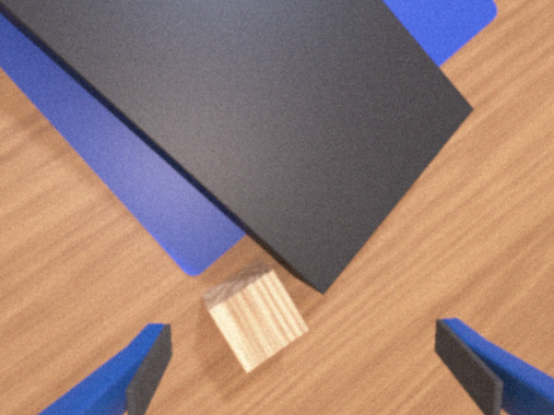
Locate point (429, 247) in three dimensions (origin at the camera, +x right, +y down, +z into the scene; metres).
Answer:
(0.118, 0.031, 0.317)

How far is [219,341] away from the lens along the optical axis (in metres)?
0.27

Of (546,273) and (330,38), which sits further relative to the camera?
(546,273)

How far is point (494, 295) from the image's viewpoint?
1.098 ft

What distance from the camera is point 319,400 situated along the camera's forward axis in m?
0.29

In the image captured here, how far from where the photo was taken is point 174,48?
0.20m

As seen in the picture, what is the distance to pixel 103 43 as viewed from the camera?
7.74 inches

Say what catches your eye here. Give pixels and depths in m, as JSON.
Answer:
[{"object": "box", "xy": [264, 106], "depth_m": 0.219}, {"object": "cube", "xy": [255, 313], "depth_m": 0.235}]

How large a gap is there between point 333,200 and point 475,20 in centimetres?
20.8

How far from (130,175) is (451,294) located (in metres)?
0.26

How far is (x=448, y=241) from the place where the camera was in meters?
0.32

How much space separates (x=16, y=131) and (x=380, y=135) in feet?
0.69

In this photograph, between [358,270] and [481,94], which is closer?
[358,270]

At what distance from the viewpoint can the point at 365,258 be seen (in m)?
0.30

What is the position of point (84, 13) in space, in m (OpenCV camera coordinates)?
(-0.091, -0.092, 0.194)

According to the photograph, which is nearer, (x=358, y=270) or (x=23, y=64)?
(x=23, y=64)

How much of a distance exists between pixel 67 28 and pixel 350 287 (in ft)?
0.77

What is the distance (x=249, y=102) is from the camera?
217 millimetres
